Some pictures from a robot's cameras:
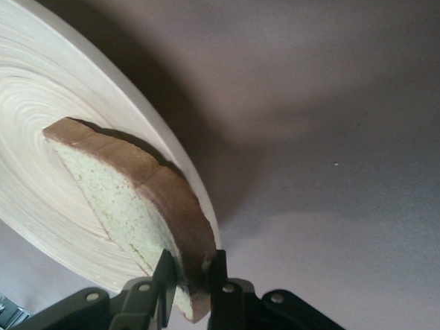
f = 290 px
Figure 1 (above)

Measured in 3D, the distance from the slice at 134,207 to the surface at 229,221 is 3.5 inches.
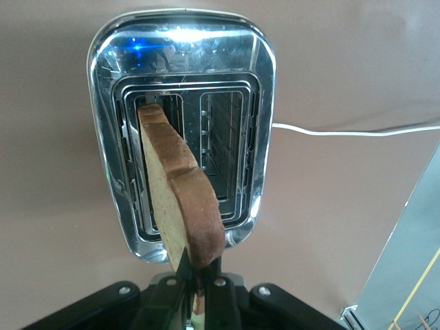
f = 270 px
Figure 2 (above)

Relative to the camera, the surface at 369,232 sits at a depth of 27.7 inches.
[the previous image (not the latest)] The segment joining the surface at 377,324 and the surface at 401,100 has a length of 7.3 inches.
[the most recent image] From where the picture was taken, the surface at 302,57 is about 16.5 inches away.
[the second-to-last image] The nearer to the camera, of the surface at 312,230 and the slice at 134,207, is the slice at 134,207.
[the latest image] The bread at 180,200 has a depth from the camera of 5.2 inches.
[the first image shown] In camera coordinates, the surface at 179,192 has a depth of 5.4 inches.
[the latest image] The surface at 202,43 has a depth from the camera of 7.8 inches.
